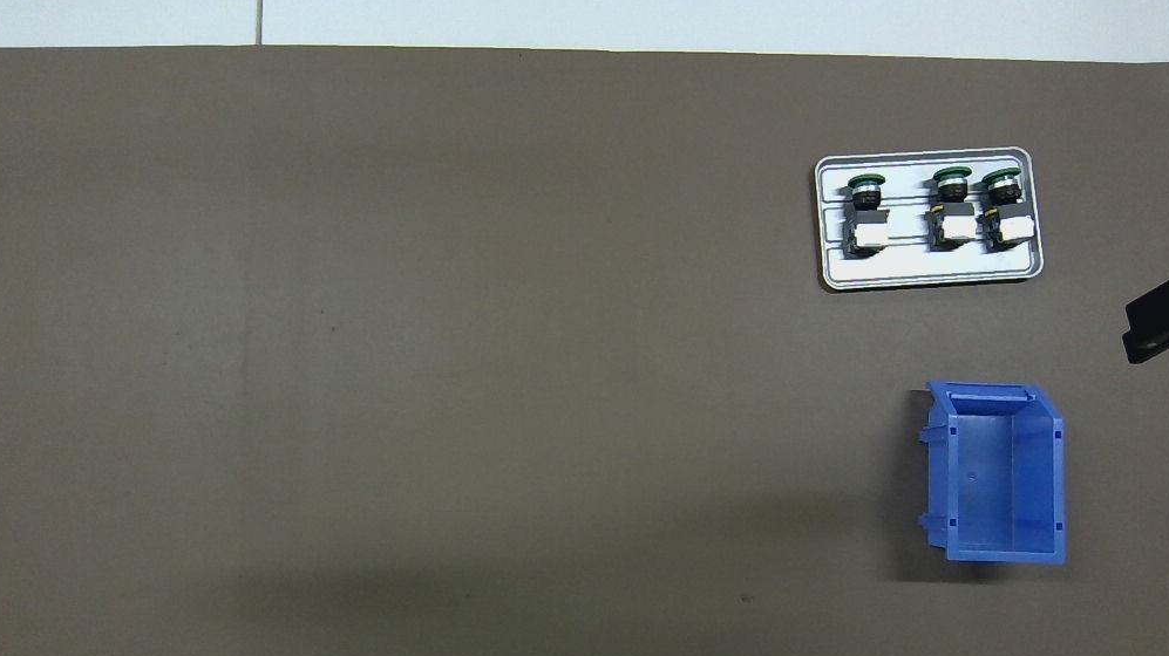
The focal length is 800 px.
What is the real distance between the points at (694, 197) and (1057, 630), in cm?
59.7
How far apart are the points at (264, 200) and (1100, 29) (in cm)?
94.1
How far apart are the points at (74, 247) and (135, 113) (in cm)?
16.2
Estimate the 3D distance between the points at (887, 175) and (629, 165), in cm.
28.1
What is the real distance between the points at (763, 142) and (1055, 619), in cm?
59.5
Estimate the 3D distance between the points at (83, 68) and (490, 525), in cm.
67.5
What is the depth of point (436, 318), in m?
0.866
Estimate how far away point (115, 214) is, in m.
0.875
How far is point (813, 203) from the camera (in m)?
0.877
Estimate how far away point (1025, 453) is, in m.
0.828
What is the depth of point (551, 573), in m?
0.842
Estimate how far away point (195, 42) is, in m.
0.885
